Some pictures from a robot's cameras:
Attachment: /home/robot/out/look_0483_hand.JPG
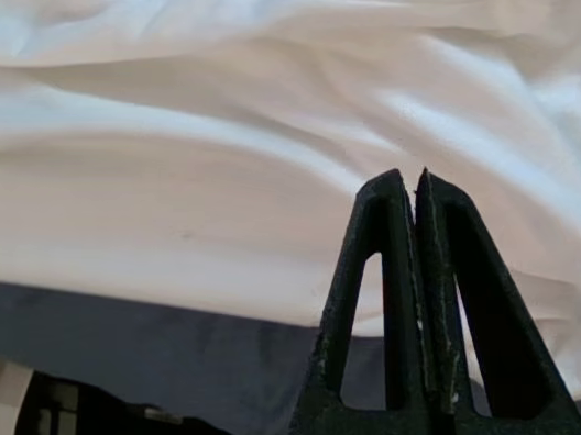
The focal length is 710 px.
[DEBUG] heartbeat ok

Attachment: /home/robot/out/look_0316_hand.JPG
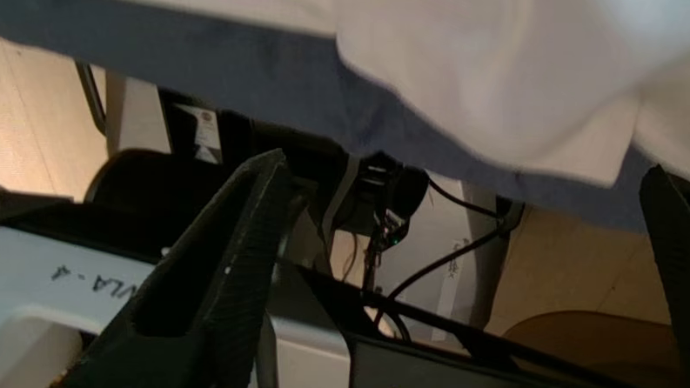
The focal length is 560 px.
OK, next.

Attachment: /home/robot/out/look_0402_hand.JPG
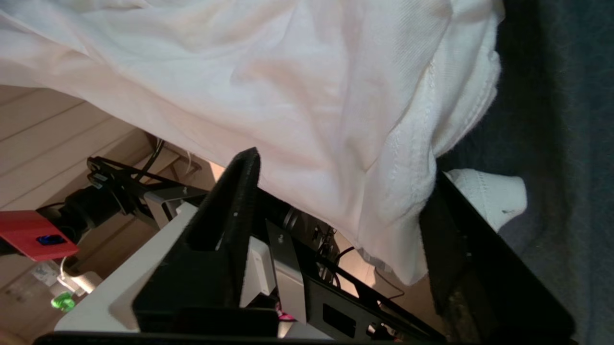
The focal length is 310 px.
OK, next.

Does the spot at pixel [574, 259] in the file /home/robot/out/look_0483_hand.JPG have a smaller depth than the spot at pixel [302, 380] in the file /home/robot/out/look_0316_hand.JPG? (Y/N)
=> Y.
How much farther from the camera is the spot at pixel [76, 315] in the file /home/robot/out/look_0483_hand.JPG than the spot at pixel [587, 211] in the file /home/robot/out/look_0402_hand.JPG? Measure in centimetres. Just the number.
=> 25.8
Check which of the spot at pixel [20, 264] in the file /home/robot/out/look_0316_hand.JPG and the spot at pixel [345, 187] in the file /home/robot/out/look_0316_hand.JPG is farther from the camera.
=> spot at pixel [345, 187] in the file /home/robot/out/look_0316_hand.JPG
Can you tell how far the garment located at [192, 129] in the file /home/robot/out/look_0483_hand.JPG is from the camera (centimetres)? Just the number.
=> 32.3
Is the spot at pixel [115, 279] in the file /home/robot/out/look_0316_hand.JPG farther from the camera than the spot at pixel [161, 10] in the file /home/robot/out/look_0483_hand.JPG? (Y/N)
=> Y.
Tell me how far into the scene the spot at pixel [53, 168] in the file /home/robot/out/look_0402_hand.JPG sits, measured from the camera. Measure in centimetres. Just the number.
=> 152.1
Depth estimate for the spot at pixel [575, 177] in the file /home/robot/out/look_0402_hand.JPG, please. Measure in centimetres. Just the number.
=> 13.8
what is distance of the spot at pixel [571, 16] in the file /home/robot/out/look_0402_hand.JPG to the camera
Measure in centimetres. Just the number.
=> 11.1
